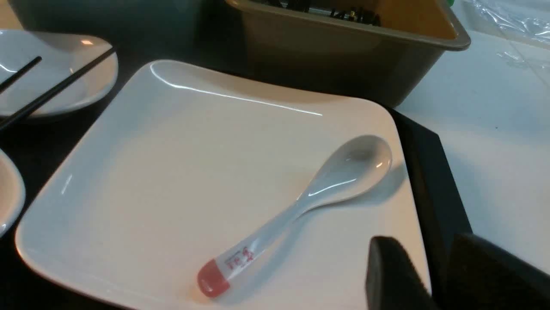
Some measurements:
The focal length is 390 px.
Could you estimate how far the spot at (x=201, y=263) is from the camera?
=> Roughly 239 millimetres.
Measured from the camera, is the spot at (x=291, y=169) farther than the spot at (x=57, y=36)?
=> No.
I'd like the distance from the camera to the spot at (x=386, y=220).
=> Roughly 283 millimetres.
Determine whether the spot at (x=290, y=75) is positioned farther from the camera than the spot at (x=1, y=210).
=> Yes.
